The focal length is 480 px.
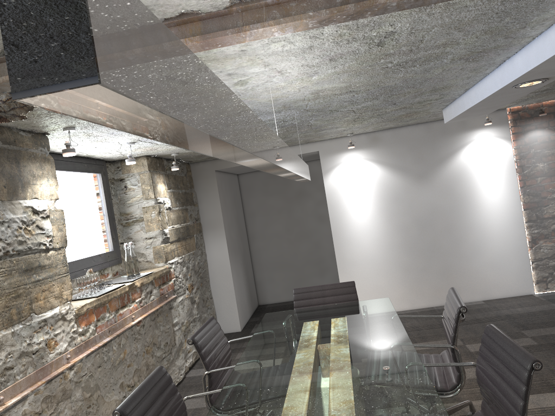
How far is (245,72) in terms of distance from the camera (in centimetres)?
230

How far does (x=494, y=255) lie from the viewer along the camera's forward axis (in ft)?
18.2

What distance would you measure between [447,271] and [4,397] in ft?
15.4

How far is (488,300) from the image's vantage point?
5.55m

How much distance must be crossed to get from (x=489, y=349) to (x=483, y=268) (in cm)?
386

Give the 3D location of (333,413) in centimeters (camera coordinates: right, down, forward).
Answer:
(21, 76, 178)

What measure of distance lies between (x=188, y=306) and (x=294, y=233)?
2.58 metres

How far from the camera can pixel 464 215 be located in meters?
5.57

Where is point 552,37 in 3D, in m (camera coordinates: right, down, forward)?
(1.35, -0.84, 2.36)

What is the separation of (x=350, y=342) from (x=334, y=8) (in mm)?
1736

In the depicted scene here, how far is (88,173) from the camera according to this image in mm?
4145

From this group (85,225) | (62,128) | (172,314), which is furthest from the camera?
(172,314)

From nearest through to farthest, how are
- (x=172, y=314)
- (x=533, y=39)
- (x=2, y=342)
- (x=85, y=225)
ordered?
(x=2, y=342) → (x=533, y=39) → (x=85, y=225) → (x=172, y=314)

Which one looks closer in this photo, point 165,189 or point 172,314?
point 172,314

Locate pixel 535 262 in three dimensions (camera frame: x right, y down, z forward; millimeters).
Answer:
(2870, 613, 5353)

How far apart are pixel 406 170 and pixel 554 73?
2.78 meters

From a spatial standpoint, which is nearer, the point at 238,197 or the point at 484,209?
the point at 484,209

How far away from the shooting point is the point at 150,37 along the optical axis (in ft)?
1.64

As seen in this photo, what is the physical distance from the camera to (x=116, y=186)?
461 cm

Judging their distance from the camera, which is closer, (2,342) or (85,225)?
(2,342)

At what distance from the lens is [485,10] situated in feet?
6.42

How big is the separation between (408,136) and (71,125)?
3.94 meters

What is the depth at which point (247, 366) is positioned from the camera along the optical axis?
245 cm
